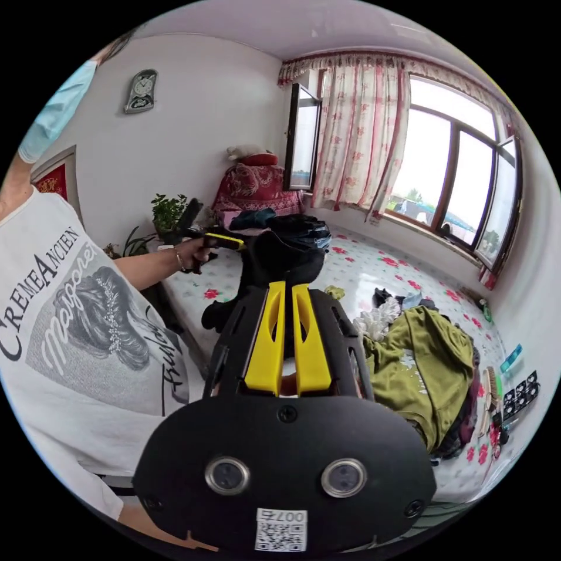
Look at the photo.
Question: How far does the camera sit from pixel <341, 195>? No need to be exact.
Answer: 2.3 metres.

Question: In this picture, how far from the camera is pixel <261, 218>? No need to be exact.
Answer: 1.4 metres.

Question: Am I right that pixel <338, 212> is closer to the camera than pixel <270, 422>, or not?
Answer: Nope.

